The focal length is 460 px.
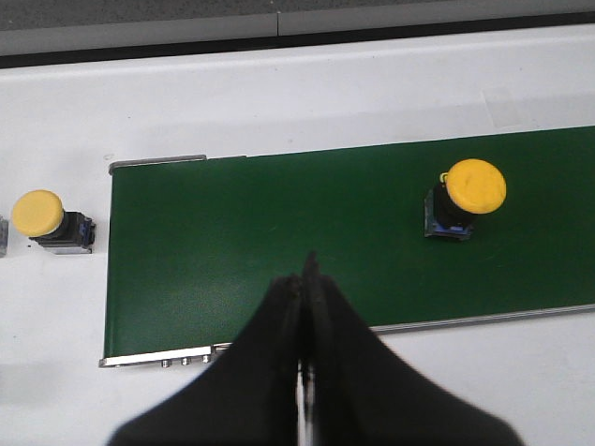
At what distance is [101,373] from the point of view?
38.8 centimetres

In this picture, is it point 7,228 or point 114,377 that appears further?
point 7,228

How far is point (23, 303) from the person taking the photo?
404mm

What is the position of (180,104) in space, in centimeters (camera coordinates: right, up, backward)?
(-12.2, 12.3, -47.4)

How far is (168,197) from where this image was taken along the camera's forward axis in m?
0.37

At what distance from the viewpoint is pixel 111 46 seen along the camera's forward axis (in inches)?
19.07

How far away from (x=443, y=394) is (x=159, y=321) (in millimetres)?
301

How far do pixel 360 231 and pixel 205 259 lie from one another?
0.12 meters

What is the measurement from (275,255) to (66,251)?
0.20m

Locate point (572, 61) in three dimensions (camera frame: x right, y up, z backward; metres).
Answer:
(0.304, 0.179, -0.505)

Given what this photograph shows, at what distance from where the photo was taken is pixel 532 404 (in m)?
0.39

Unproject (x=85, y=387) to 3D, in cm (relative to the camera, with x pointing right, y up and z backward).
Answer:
(-17.2, -13.3, -38.4)

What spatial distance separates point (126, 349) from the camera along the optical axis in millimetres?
331

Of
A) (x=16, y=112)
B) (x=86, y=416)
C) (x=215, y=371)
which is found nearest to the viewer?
(x=215, y=371)

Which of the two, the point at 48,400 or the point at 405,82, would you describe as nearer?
the point at 48,400

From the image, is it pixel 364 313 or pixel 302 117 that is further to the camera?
pixel 302 117

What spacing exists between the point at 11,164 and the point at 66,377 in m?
0.21

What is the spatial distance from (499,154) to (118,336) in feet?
1.09

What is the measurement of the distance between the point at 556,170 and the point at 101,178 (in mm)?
409

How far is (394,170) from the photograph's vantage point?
0.38 metres

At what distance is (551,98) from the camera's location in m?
0.49

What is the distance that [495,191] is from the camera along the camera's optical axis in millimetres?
307

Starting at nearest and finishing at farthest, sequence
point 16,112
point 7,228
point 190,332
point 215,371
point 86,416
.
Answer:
point 215,371 < point 190,332 < point 86,416 < point 7,228 < point 16,112
